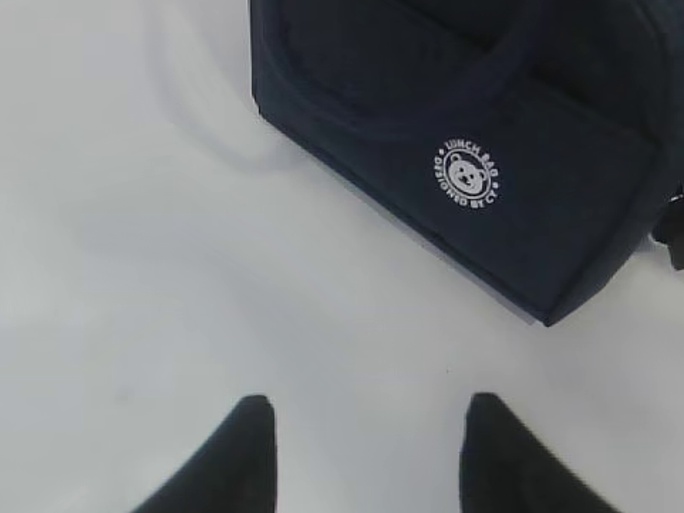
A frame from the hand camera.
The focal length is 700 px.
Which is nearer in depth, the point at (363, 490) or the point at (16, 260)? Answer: The point at (363, 490).
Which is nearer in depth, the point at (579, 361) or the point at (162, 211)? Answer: The point at (579, 361).
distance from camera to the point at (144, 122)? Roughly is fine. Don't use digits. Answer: Forty-one centimetres.
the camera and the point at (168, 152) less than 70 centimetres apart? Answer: Yes.
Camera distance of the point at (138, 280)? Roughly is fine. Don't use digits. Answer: Thirty-six centimetres.
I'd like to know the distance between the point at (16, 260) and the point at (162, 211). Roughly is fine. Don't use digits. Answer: Eight centimetres.
